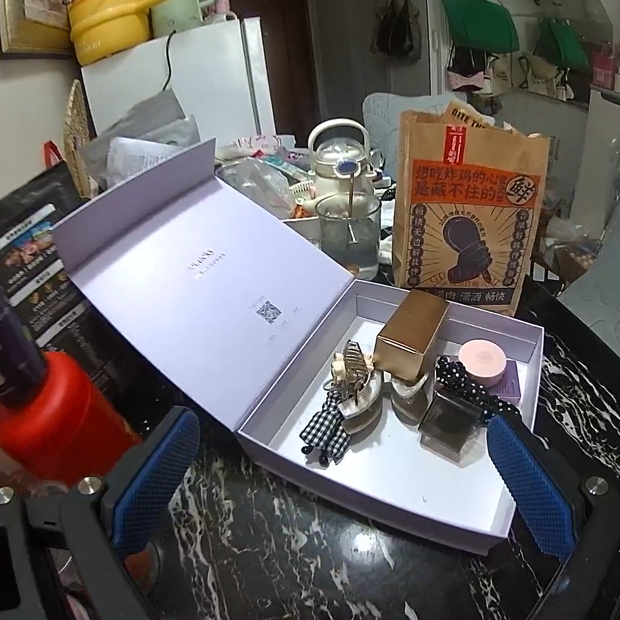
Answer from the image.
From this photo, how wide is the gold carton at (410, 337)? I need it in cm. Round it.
5
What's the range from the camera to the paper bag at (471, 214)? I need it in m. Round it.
0.33
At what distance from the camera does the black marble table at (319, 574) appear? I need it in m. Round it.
0.22
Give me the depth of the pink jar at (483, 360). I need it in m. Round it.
0.32
